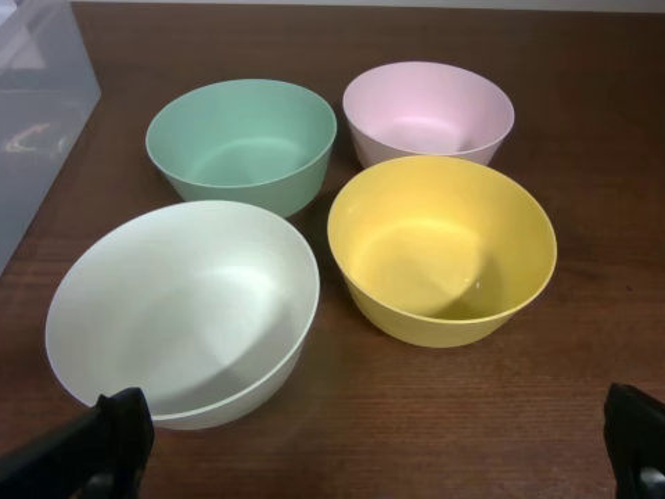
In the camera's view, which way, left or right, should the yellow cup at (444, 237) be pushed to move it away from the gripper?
right

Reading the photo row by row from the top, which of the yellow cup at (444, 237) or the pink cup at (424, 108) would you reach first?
the pink cup

